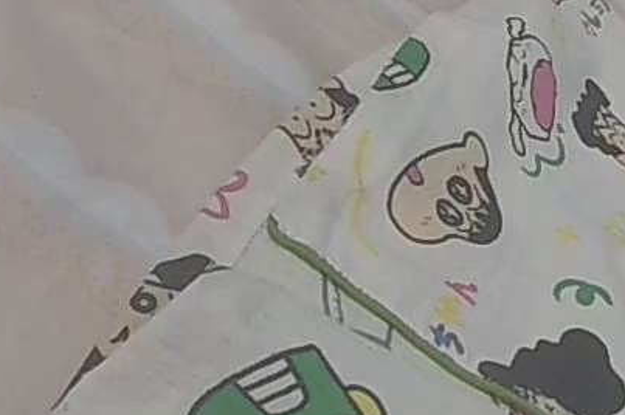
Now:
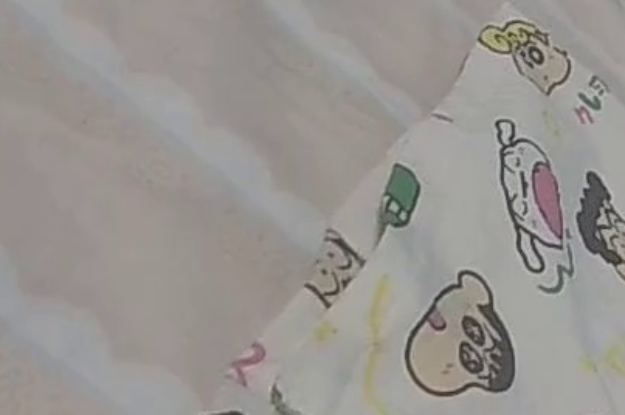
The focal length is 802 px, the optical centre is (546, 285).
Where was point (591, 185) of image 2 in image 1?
[589, 91]
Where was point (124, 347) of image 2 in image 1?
[174, 214]
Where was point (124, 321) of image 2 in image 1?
[173, 192]
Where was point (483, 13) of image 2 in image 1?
out of view
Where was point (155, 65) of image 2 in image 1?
out of view
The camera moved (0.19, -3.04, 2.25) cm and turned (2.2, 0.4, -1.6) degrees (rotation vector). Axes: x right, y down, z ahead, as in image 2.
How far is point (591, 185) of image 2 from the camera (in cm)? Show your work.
Same point in image 1: (589, 91)
Lens distortion: small
Without the rotation = (589, 91) rotated by (-2.2, -0.4, 1.6) degrees = (588, 125)
Disparity in y = 125 - 185 = -60 px
Pixels from centre = 125 - 285 = -160 px
Depth = (focal length · move down - pixels from centre · move ahead) / disparity = (802 · (-3.04) - (-160) · 2.25) / (-60) = (-2438.08 - (-360)) / (-60) = -2078.08 / (-60) = 34.6 cm
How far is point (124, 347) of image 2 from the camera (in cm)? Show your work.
Same point in image 1: (174, 214)
Lens distortion: too large to triangulate
Estimated depth ≈ 18.8 cm
